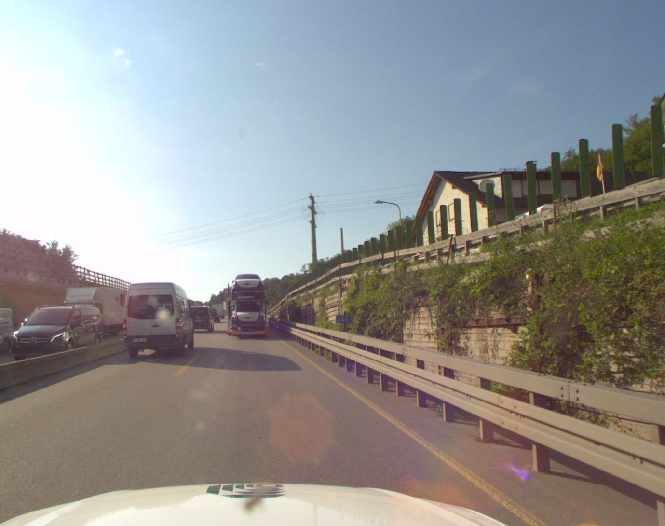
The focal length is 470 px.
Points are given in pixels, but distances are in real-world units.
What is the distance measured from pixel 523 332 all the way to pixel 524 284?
738 millimetres

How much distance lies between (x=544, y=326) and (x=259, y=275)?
2023 centimetres

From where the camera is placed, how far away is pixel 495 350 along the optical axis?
338 inches

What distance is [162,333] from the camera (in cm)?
1423

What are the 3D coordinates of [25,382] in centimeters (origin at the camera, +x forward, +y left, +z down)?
(916, 686, 260)

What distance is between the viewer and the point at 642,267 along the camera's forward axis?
578cm

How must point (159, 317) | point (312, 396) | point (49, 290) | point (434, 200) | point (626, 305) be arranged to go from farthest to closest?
1. point (434, 200)
2. point (49, 290)
3. point (159, 317)
4. point (312, 396)
5. point (626, 305)

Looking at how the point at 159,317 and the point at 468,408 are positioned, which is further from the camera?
the point at 159,317

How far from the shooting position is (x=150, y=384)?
9.13 m

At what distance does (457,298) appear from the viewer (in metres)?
9.33

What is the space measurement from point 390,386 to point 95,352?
10355 millimetres

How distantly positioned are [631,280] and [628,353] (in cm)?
95

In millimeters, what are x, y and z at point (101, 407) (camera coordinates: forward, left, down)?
(6805, 3734, 2290)

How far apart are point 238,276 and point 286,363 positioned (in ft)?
42.8

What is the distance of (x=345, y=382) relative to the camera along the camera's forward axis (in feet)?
32.3

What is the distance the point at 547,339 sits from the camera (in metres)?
7.00

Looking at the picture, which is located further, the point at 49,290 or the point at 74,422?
the point at 49,290

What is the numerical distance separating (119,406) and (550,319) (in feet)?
21.3

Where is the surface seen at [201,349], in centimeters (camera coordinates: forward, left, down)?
(1878, 556, 356)

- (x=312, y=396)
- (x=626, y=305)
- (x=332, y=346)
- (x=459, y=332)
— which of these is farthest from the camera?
(x=332, y=346)

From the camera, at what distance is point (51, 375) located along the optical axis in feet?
34.4

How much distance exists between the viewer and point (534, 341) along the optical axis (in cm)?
740

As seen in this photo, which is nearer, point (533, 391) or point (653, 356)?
point (533, 391)
